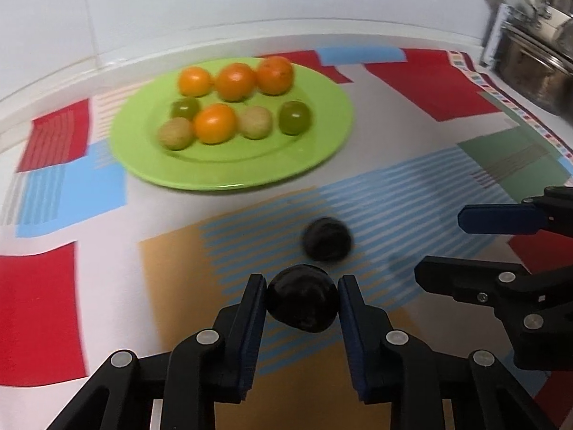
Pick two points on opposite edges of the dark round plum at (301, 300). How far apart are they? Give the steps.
True span ≈ 2.7 cm
Edge pixels: (292, 327), (314, 266)
Span in pixels = sqrt((314 - 292)^2 + (327 - 266)^2) = 65 px
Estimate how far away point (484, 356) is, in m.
0.06
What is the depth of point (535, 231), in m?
0.13
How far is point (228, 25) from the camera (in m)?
0.29
